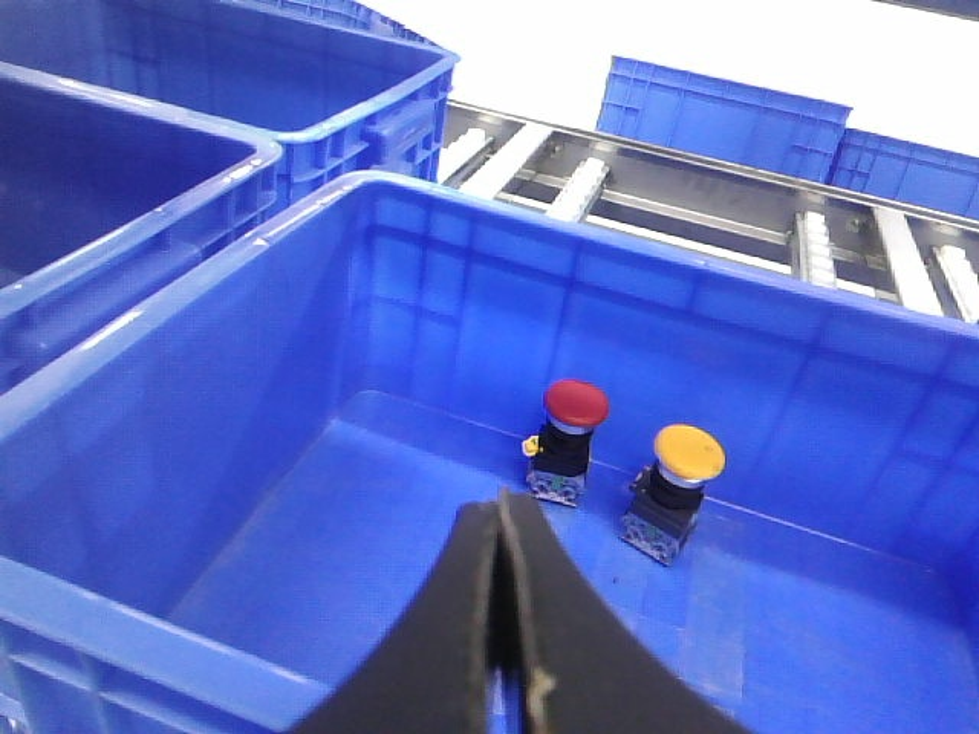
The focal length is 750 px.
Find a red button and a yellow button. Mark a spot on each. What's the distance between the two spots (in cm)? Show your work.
Red button: pixel (578, 404), depth ≈ 42.3 cm
Yellow button: pixel (689, 450), depth ≈ 40.0 cm
Difference across the image ≈ 6.0 cm
Depth difference = 42.3 - 40.0 = 2.3 cm
Total distance = √(difference across the image² + depth difference²) = √(6.0² + 2.3²) = 6.4 cm
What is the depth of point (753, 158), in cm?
124.0
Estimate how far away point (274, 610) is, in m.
0.367
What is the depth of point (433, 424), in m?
0.499
